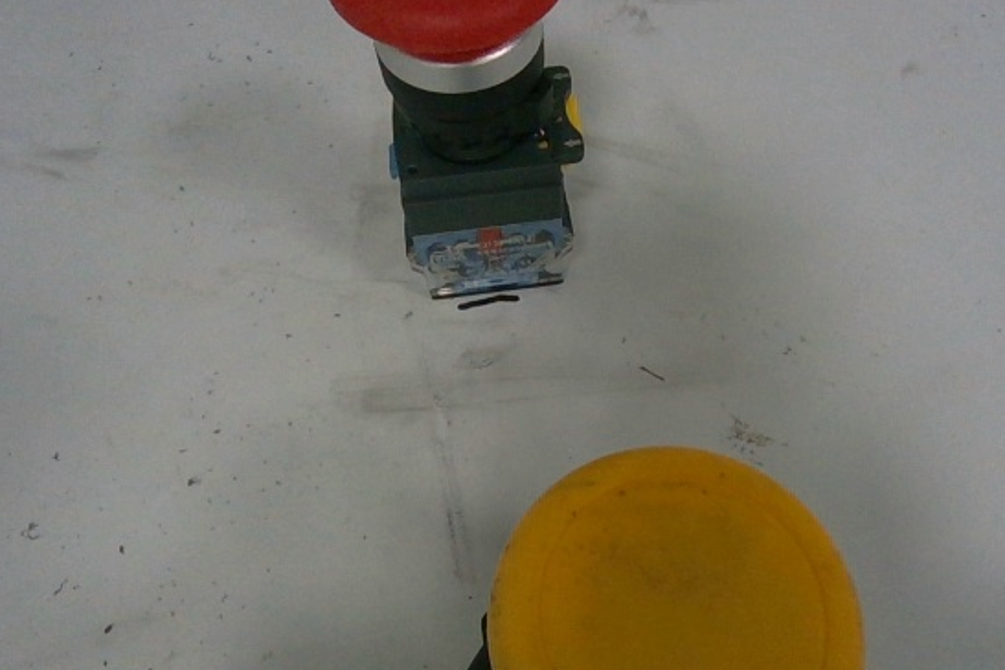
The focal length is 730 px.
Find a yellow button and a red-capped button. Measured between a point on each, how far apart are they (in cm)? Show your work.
Yellow button: pixel (677, 630), depth ≈ 6.8 cm
Red-capped button: pixel (432, 24), depth ≈ 11.0 cm
Offset in the image plane ≈ 8.6 cm
Depth offset = 11.0 - 6.8 = 4.2 cm
Distance = sqrt(offset in the image plane^2 + depth offset^2) = sqrt(8.6^2 + 4.2^2) = 9.6 cm
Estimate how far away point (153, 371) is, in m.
0.171
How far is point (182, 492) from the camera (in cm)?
16.0
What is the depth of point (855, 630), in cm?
7.0
